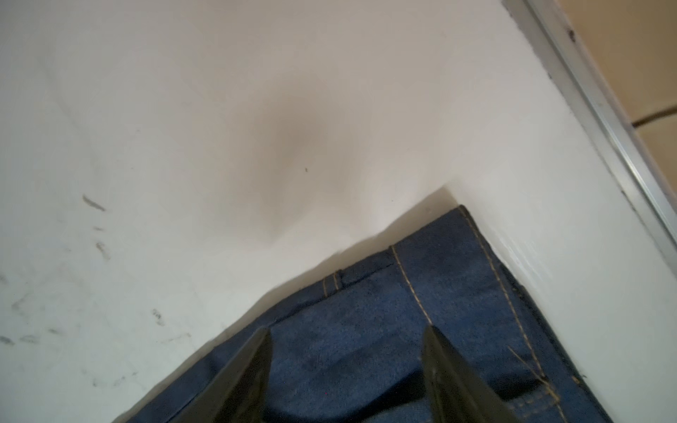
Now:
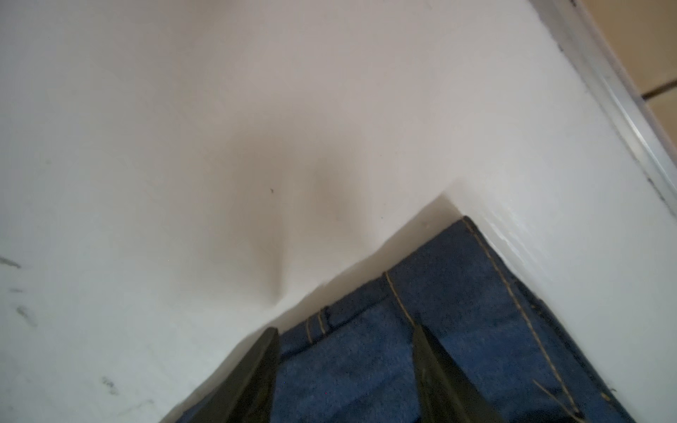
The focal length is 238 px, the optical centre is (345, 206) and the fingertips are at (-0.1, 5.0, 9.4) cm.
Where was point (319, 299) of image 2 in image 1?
[334, 263]
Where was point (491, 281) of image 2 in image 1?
[477, 256]
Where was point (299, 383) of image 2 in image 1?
[313, 329]
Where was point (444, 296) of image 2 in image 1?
[438, 266]
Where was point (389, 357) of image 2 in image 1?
[388, 317]
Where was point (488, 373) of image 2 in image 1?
[471, 339]
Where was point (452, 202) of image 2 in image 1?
[451, 194]
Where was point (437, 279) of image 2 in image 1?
[433, 252]
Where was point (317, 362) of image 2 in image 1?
[330, 312]
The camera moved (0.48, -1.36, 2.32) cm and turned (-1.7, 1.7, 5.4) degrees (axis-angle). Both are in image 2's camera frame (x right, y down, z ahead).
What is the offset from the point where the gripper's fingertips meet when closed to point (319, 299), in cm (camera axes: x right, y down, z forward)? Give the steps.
In image 1: (334, 263)
Lens distortion: small
With the camera's turn undone = (334, 263) rotated by (1.7, -1.7, -5.4) degrees = (332, 257)
Shift in y = 257 - 299 = -42 px
Pixels from centre = 257 - 206 = 51 px
Depth = (focal length * move down - pixels from centre * move ahead) / shift = (238 * (-1.36) - 51 * 2.32) / (-42) = (-323.68 - 118.32) / (-42) = -442 / (-42) = 10.5 cm
Right of the camera ≈ -1.2 cm
Down from the camera ≈ 3.9 cm
Offset = (right, down, depth) - fingertips = (-1.2, 3.9, 10.5) - (-0.1, 5.0, 9.4) = (-1.1, -1.1, 1.1) cm
Between the fingers? maybe
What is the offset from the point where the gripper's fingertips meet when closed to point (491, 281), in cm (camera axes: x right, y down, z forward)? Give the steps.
In image 1: (477, 256)
Lens distortion: small
With the camera's turn undone = (477, 256) rotated by (1.7, -1.7, -5.4) degrees = (471, 236)
Shift in y = 236 - 281 = -45 px
Pixels from centre = 236 - 206 = 30 px
Depth = (focal length * move down - pixels from centre * move ahead) / shift = (238 * (-1.36) - 30 * 2.32) / (-45) = (-323.68 - 69.6) / (-45) = -393.28 / (-45) = 8.7 cm
Right of the camera ≈ 5.4 cm
Down from the camera ≈ 2.6 cm
Offset = (right, down, depth) - fingertips = (5.4, 2.6, 8.7) - (-0.1, 5.0, 9.4) = (5.5, -2.4, -0.7) cm
Between the fingers? no
